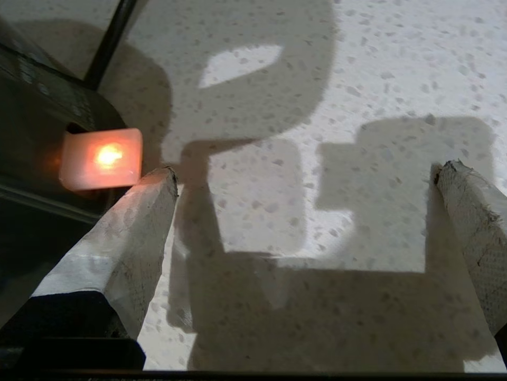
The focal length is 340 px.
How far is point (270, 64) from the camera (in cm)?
15.4
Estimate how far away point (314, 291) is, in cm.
12.9
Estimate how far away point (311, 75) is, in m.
0.150
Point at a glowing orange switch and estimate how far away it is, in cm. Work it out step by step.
Position in the image: (102, 157)
Opposite edges: (99, 131), (102, 188)
Apparent span = √((102 − 99)² + (188 − 131)²) = 57 px
Actual span ≈ 1.8 cm
Depth = focal length × actual span ÷ apparent span = 340 × 1.8 ÷ 57 = 10.7 cm
